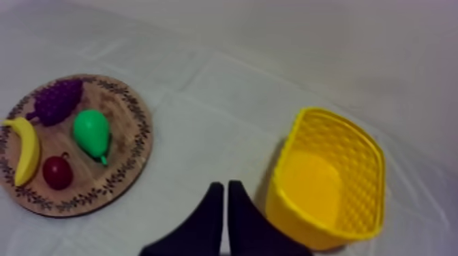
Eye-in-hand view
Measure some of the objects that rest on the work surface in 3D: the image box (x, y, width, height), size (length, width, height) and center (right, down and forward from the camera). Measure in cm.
yellow plastic basket: [266, 108, 118, 143]; [22.1, 18.3, 10.9]; [15.4, 9.0, 40.3] cm

